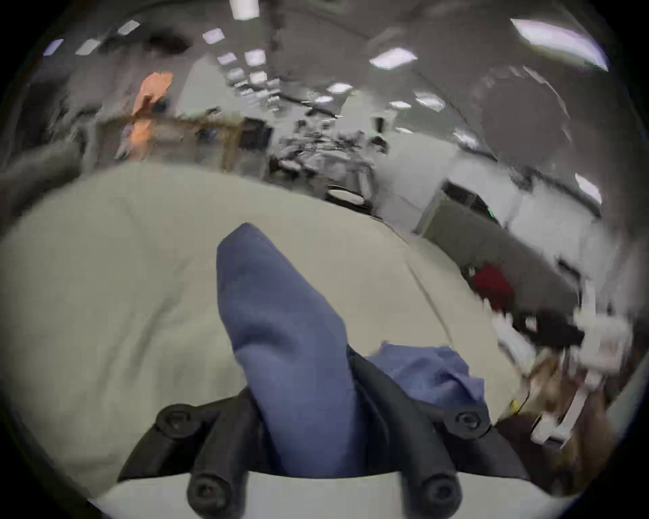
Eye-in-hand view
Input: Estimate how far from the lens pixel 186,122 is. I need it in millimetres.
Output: 1034 millimetres
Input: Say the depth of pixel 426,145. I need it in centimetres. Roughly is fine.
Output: 247 centimetres
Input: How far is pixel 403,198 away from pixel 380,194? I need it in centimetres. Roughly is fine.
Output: 55 centimetres
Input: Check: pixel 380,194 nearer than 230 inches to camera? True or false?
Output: true
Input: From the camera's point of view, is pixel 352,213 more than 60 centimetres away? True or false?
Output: true
